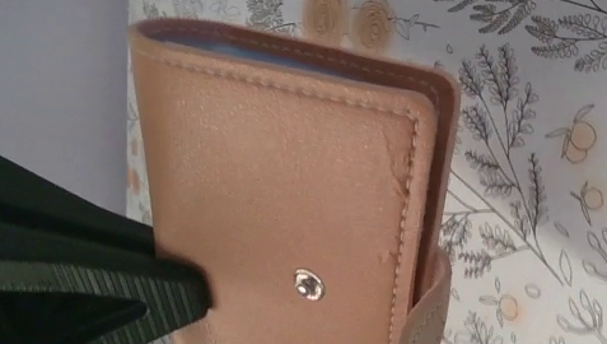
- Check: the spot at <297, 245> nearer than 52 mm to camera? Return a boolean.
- false
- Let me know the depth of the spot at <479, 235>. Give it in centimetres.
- Roughly 20.4 cm.
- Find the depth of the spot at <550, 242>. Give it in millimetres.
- Estimated at 176 mm.
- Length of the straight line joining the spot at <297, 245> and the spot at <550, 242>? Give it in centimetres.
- About 9.9 cm, straight-line.
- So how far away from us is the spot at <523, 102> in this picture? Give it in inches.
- Estimated at 7.2 in.
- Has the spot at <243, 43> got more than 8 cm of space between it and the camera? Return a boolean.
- true
